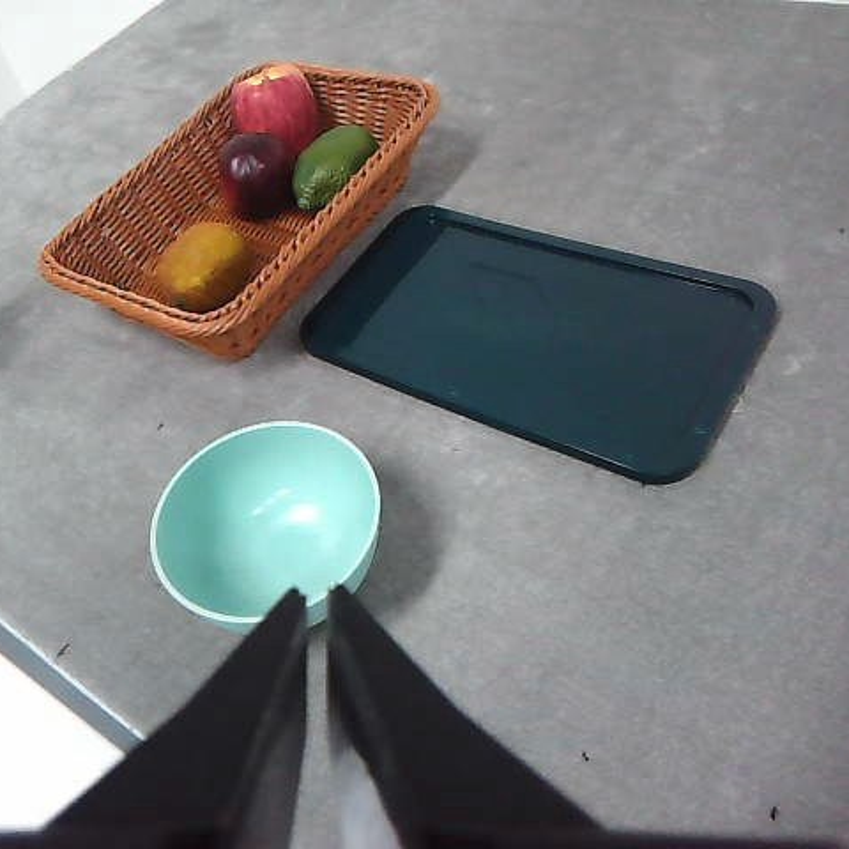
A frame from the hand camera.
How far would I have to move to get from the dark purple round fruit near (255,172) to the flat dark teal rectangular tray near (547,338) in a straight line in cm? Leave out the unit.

25.1

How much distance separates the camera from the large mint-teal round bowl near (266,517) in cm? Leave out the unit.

45.3

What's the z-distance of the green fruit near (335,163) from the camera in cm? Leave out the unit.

58.3

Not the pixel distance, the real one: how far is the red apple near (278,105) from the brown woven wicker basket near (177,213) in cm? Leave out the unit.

11.6

